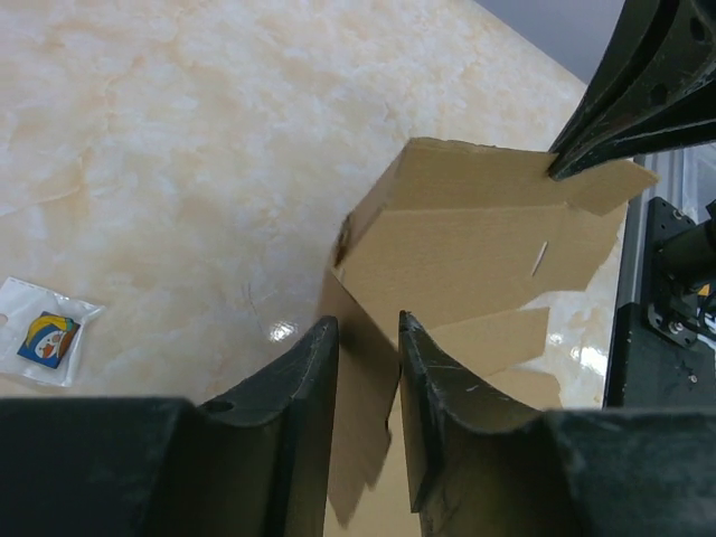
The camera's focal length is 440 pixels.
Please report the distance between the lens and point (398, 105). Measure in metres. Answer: 0.449 metres.
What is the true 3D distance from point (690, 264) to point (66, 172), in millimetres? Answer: 580 millimetres.
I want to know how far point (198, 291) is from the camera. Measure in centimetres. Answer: 29.7 centimetres.
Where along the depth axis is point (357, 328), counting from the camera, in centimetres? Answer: 14.5 centimetres.
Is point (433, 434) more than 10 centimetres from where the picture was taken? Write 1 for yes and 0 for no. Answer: 0
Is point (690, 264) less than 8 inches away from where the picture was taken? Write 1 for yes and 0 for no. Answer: 0
